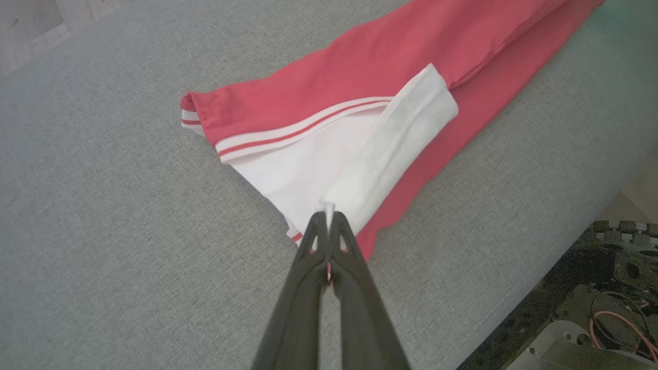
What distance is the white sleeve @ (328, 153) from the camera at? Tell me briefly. Roughly 17.0 cm.
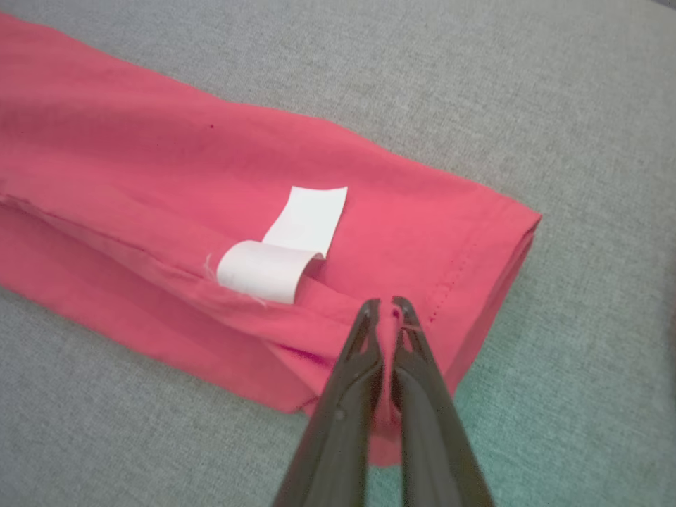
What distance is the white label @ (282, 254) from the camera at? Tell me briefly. Roughly 12.1 cm.
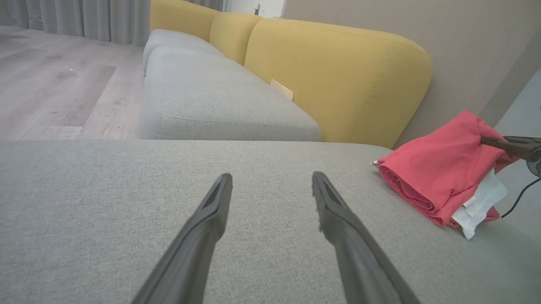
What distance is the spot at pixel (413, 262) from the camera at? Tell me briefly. Roughly 22.7 cm.
